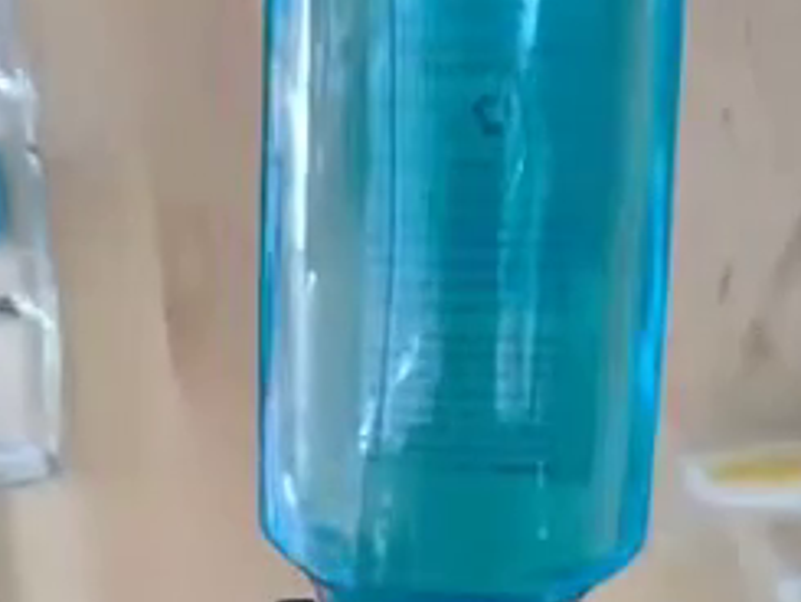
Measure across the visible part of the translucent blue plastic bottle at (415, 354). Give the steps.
True span: about 3.3 cm
Endpoints: (262, 352), (657, 358)
Apparent span = sqrt((657 - 262)^2 + (358 - 352)^2) = 395 px
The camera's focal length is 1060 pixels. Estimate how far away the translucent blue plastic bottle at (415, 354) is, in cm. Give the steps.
Distance = focal length * true span / apparent span = 1060 * 3.3 / 395 = 8.9 cm
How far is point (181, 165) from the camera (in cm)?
29.7
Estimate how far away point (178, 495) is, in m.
0.316
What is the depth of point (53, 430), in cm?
34.3
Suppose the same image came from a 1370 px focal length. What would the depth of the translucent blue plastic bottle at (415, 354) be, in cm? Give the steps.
Distance = focal length * true span / apparent span = 1370 * 3.3 / 395 = 11.4 cm
